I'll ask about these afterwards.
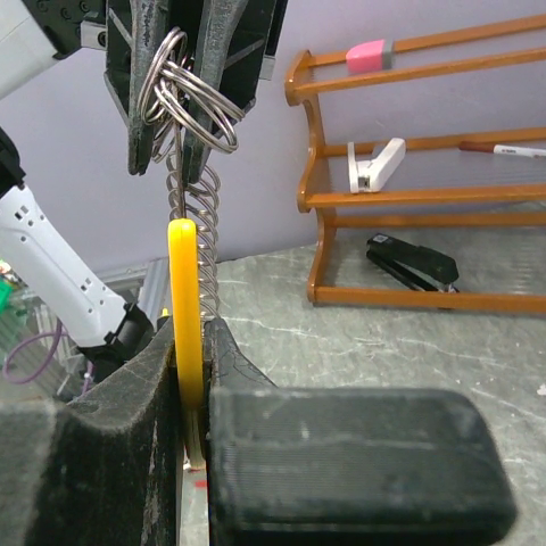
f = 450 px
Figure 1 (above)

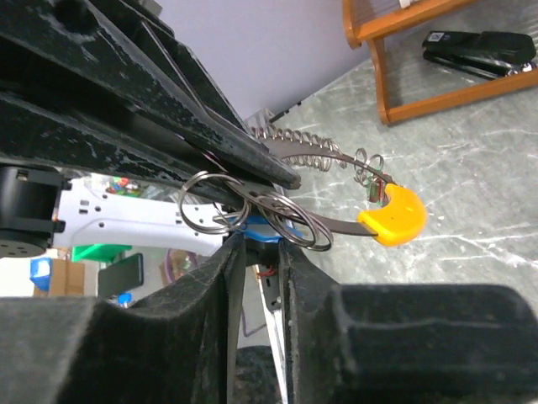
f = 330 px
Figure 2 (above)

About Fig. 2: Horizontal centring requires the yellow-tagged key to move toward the left.
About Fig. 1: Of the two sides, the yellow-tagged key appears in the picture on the left.
